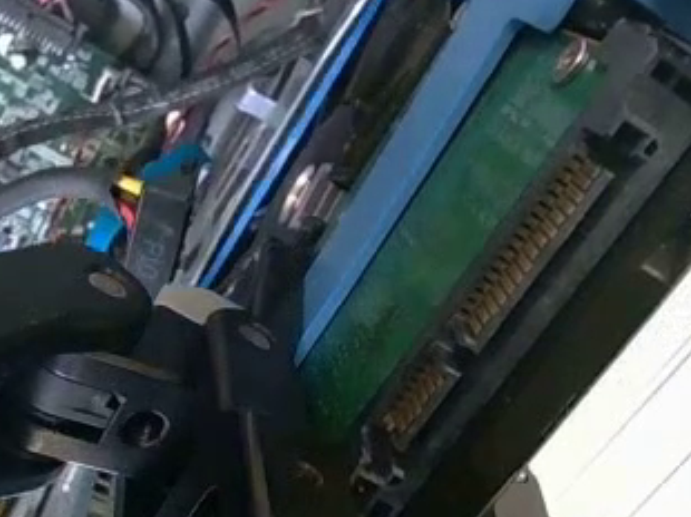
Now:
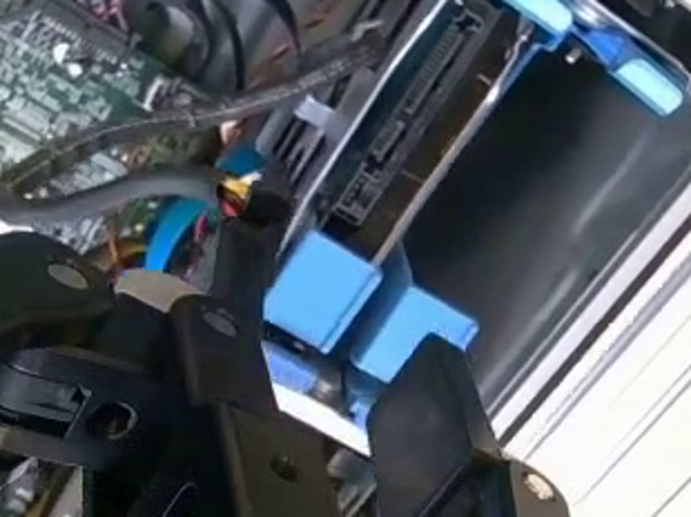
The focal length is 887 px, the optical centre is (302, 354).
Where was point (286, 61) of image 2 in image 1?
[227, 51]
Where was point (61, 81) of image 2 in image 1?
[6, 73]
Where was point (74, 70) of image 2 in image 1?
[19, 62]
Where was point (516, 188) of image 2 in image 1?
hidden
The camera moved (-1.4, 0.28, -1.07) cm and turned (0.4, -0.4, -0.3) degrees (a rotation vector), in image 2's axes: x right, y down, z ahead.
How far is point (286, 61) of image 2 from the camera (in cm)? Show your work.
In image 1: (227, 51)
Lens distortion: small
Corrected for the turn = (227, 51) rotated by (-0.4, 0.4, 0.3) degrees = (235, 58)
Parallax in x = 235 − 286 = -51 px
Pixels from centre = 235 − 302 = -67 px
Depth = (focal length × move right − pixels from centre × move ahead) ÷ parallax = (887 × (-1.4) − (-67) × (-1.07)) ÷ (-51) = (-1241.8 − 71.69) ÷ (-51) = -1313.49 ÷ (-51) = 25.8 cm
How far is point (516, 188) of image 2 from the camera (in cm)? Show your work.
In image 1: hidden, so can't triangulate
Depth by eye ≈ 28.2 cm
